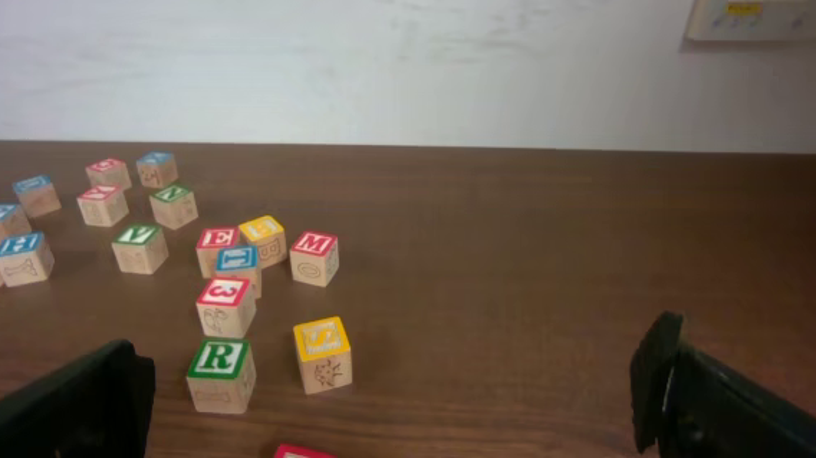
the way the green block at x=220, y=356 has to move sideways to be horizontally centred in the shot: right.
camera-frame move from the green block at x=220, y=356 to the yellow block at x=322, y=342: 60 mm to the right, 6 mm up and 8 mm forward
